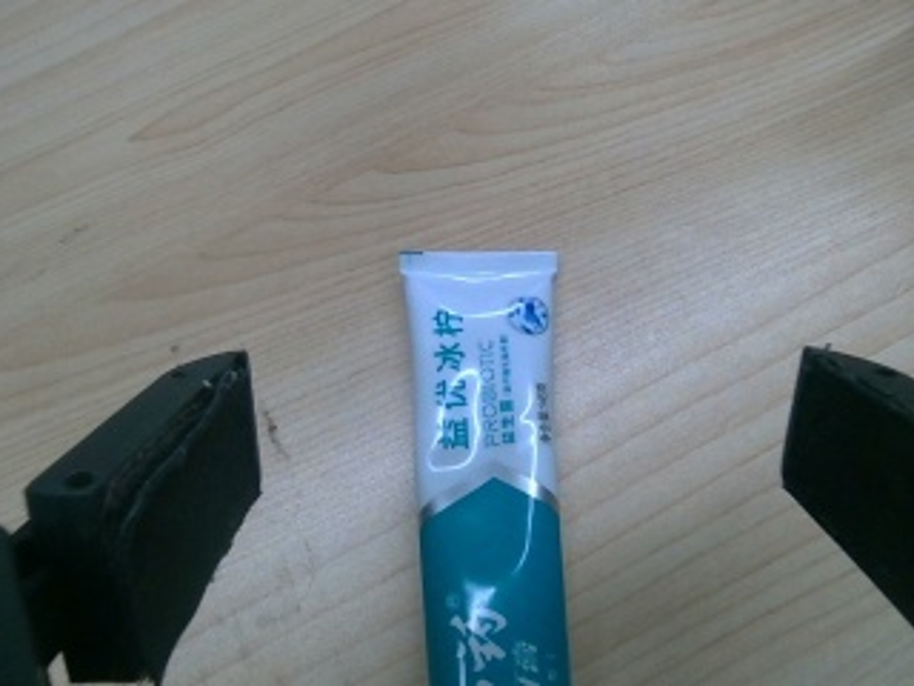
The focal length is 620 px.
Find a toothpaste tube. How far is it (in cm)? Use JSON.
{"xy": [478, 292], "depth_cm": 17.4}
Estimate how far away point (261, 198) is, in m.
0.204
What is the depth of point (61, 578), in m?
0.063
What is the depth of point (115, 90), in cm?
22.3
